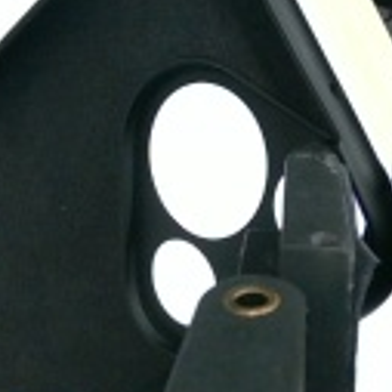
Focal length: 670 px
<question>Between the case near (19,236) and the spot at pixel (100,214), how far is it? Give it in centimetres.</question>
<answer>2.7</answer>
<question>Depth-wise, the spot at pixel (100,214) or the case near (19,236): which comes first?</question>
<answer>spot at pixel (100,214)</answer>
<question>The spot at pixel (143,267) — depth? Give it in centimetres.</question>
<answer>12.1</answer>
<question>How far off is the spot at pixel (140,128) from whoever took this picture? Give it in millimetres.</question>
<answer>111</answer>
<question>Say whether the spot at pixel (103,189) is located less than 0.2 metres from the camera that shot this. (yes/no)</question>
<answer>Yes.</answer>
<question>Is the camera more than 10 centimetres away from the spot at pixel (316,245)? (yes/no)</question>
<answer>No.</answer>
